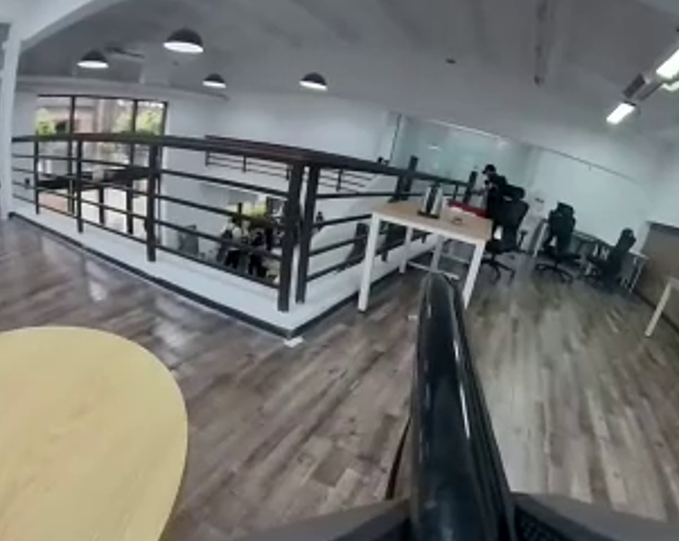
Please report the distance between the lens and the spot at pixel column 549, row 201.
489.4 centimetres.

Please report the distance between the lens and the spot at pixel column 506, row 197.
362.4 centimetres.

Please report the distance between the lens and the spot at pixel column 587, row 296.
378.5 centimetres.

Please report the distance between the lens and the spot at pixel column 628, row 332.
272.5 centimetres.

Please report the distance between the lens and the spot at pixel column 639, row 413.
142.5 centimetres.

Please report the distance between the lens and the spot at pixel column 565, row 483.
100.5 centimetres.

